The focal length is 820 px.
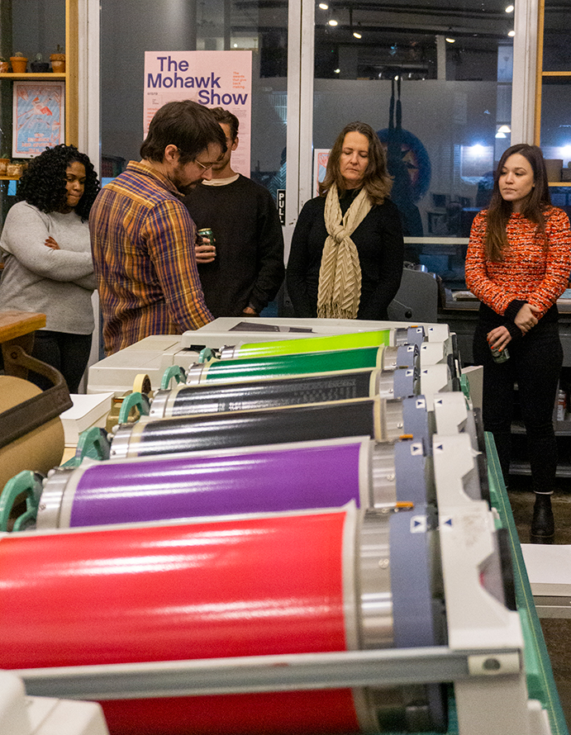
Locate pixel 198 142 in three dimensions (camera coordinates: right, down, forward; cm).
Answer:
(-22, -57, 207)

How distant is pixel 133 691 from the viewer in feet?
1.84

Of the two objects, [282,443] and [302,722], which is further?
[282,443]

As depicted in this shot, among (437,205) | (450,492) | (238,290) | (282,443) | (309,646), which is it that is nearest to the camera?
(309,646)

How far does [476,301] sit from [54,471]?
3.24m

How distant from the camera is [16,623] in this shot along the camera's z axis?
0.58 meters

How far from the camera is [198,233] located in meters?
3.11

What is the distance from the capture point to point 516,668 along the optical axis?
53cm

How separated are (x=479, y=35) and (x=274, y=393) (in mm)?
3607

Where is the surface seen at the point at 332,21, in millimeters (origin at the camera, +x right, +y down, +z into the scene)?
(241, -1769, 4172)

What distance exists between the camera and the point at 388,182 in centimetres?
323

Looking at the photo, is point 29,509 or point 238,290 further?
point 238,290

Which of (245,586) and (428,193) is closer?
(245,586)

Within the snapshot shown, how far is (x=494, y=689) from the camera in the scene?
54cm

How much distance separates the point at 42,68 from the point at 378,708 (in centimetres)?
423

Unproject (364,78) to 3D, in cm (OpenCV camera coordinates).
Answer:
(41, -148, 417)

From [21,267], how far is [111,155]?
1.23m

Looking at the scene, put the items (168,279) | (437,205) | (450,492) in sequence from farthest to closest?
(437,205)
(168,279)
(450,492)

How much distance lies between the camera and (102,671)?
0.56 metres

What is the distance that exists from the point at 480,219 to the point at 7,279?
1983 millimetres

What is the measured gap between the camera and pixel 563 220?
3.12 metres

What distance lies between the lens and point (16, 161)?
4.31 m

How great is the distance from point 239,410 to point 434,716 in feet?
1.70
